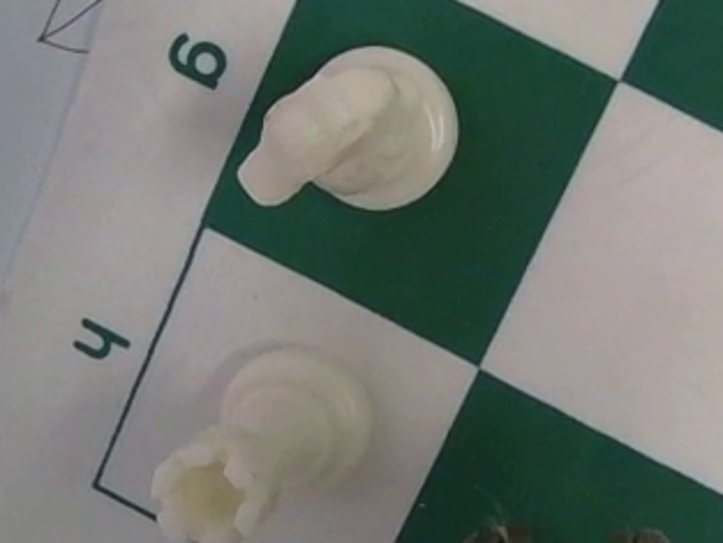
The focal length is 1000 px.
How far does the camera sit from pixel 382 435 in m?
0.123

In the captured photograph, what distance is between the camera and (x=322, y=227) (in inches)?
4.77

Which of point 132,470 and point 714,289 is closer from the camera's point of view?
point 714,289

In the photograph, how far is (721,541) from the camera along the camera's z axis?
0.370 ft

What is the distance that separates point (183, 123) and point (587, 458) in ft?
0.204

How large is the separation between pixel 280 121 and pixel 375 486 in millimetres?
52

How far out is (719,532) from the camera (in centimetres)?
11.3

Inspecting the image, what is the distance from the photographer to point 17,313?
136mm

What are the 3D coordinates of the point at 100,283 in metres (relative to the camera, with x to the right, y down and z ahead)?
(-0.031, 0.001, 0.131)

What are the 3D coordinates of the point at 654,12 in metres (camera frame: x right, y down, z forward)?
(0.032, -0.028, 0.105)

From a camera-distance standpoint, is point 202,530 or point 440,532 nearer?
point 202,530

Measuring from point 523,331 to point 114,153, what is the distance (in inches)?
2.12

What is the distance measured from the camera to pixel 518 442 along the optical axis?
11.8cm

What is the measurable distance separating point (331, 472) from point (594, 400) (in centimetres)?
3.2

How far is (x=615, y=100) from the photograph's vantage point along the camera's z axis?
0.108 metres

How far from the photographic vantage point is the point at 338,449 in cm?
11.8

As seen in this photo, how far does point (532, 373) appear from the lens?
0.116 meters

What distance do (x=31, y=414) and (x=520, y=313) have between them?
6.5 cm

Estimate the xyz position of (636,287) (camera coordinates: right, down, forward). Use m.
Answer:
(0.031, 0.002, 0.111)

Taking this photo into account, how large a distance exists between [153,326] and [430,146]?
0.043 metres

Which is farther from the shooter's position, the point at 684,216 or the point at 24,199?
the point at 24,199
